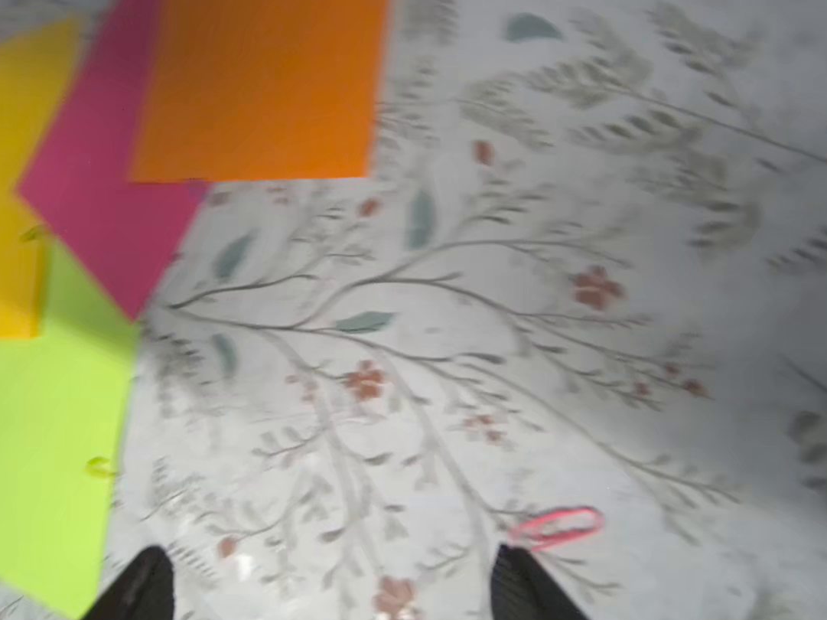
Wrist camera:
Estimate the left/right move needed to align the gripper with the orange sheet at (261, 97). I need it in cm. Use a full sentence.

I need to move sideways to line up with the orange sheet at (261, 97), and the move is 4.2cm to the left.

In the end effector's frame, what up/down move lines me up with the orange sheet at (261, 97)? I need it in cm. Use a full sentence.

For the arm to point straight at the orange sheet at (261, 97), its up/down shift in the gripper frame is 5.1cm up.

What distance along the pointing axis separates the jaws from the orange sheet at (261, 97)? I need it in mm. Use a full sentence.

The forward distance from the fingertips along the tool axis to the orange sheet at (261, 97) is 213mm.

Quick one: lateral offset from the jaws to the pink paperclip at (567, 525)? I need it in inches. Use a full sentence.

Lining my fingers up with the pink paperclip at (567, 525) takes a sideways move of 2.9in to the right.

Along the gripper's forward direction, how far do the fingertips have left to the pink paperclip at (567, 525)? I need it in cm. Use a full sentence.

Measured along the approach axis, the fingertips are short of the pink paperclip at (567, 525) by 5.5cm.

